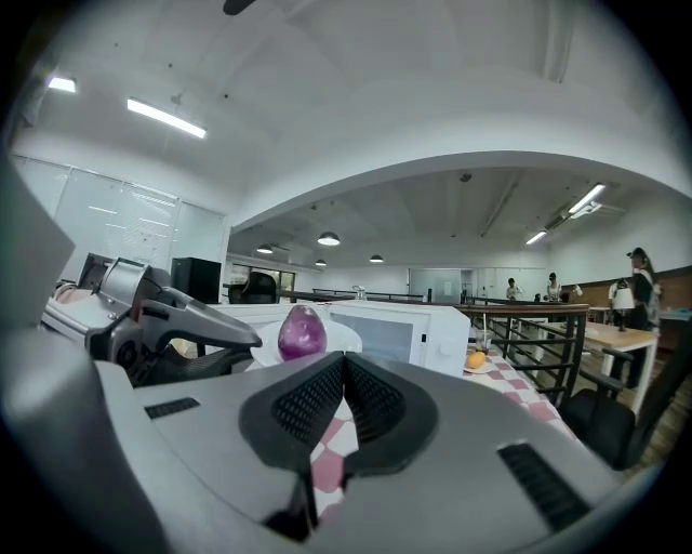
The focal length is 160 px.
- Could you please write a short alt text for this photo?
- A fisheye view from a robot's gripper shows a table with a checkered cloth in a large room with people in the background.
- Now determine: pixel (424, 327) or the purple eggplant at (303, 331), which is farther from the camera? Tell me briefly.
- For pixel (424, 327) versus the purple eggplant at (303, 331), the deeper object is pixel (424, 327).
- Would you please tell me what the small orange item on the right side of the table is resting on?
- The orange item is resting on a plate.
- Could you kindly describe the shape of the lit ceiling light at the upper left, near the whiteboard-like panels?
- Long, thin and straight
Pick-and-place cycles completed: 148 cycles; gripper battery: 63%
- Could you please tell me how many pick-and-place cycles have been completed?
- 148 pick-and-place cycles have been completed.
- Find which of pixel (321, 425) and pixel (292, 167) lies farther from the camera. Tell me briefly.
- Ranking pixel (321, 425) and pixel (292, 167) by depth, the farther comes out as pixel (292, 167).
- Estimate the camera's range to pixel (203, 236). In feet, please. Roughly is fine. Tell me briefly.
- Pixel (203, 236) sits 8 feet from the camera.
